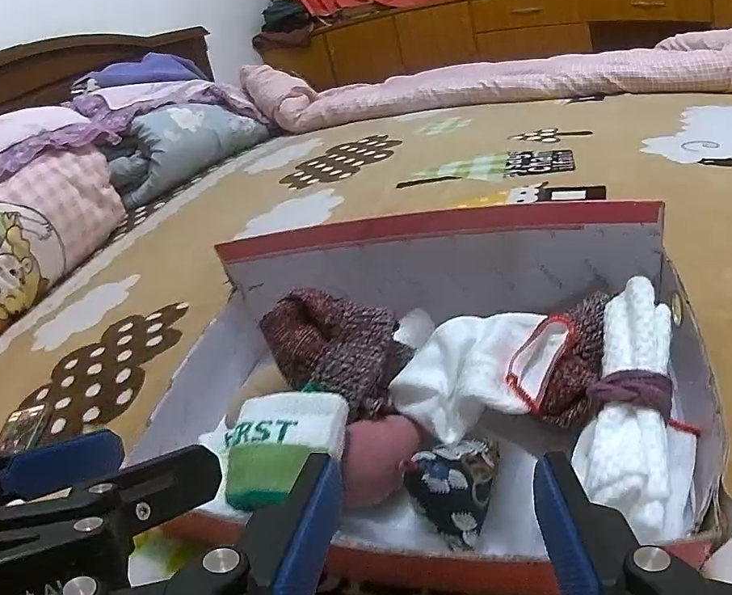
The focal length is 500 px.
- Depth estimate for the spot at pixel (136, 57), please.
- The depth is 67.6 inches.
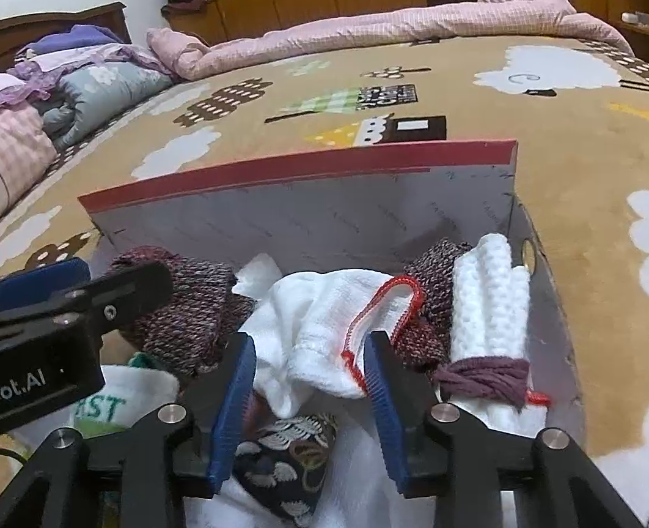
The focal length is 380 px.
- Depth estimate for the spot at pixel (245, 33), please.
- The depth is 81.5 inches.
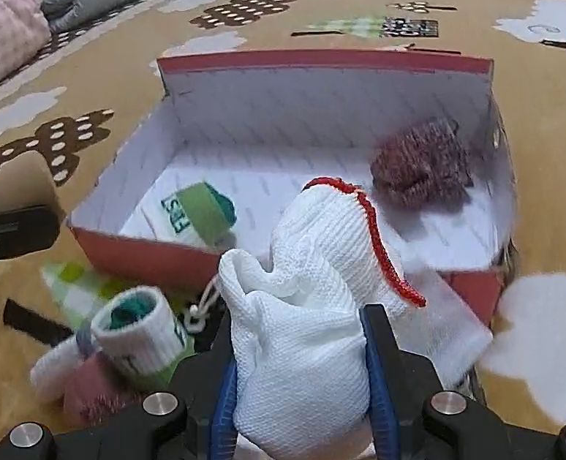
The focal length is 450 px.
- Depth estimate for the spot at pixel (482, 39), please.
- The depth is 22.1 inches.
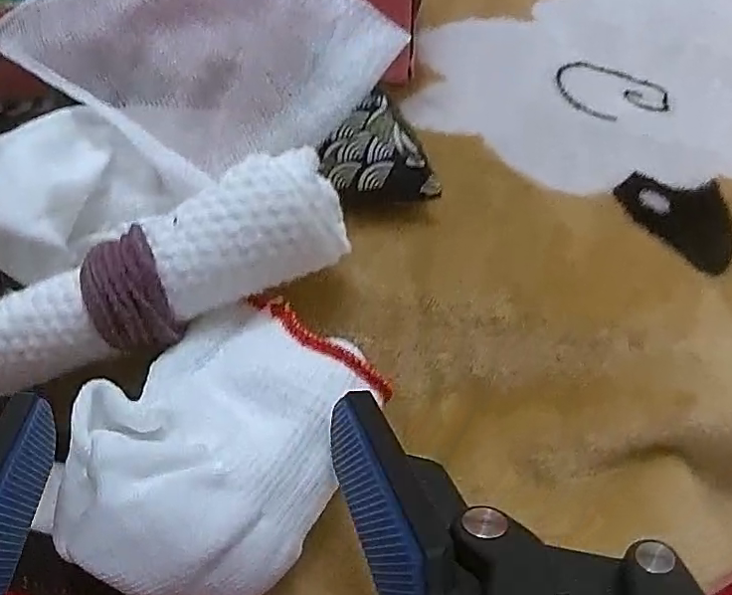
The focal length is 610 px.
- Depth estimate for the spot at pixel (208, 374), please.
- The depth is 5.4 inches.
